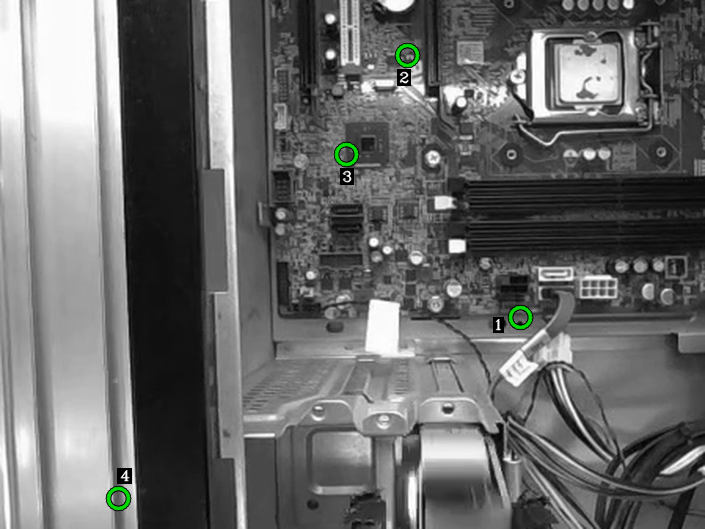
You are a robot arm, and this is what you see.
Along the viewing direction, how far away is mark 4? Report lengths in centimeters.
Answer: 34.9
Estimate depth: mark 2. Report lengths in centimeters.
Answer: 32.0
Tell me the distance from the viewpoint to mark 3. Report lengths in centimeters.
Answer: 32.1
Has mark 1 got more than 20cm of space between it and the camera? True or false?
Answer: True.
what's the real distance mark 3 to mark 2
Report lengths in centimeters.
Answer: 5.9
